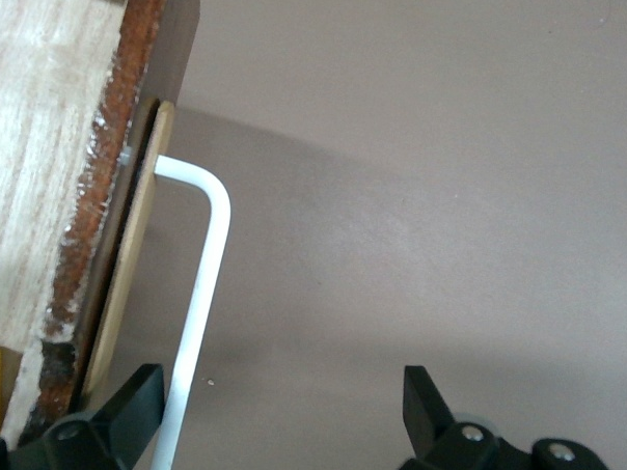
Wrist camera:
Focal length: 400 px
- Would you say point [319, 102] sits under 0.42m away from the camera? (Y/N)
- Y
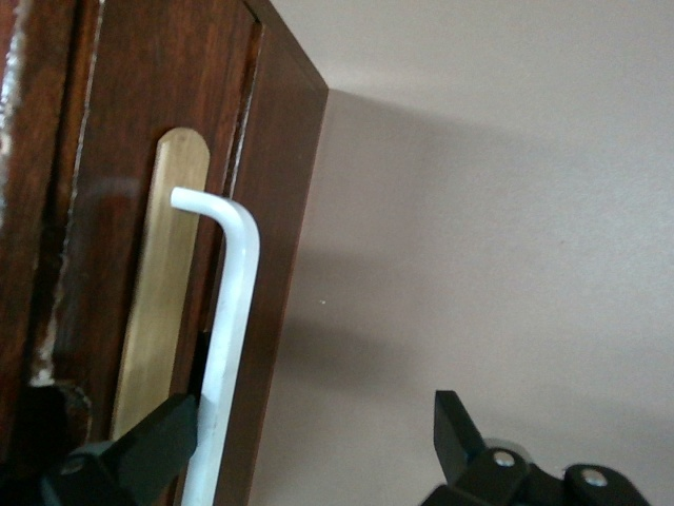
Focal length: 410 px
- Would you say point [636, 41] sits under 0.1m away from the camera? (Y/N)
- N
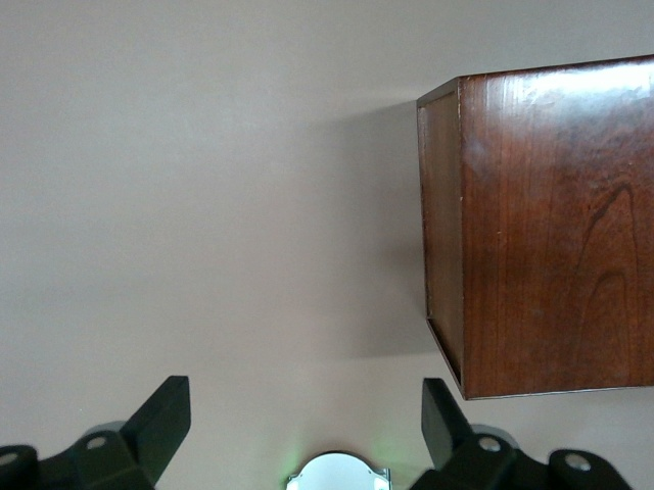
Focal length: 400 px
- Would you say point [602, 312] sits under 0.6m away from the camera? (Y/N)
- Y
